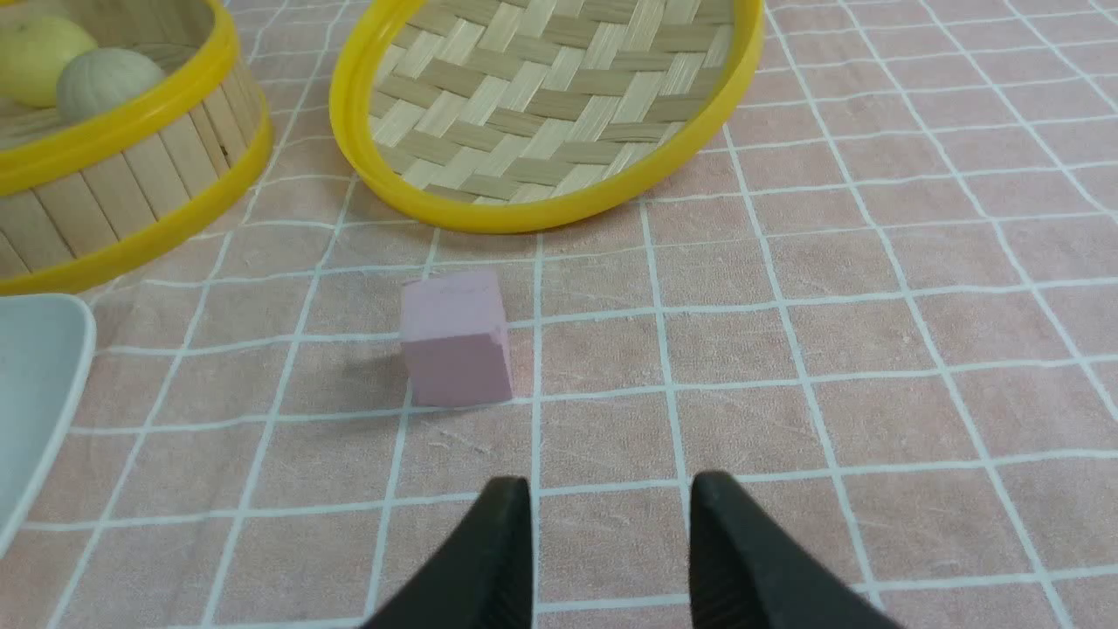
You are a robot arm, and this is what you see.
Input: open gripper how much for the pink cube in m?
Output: 0.036
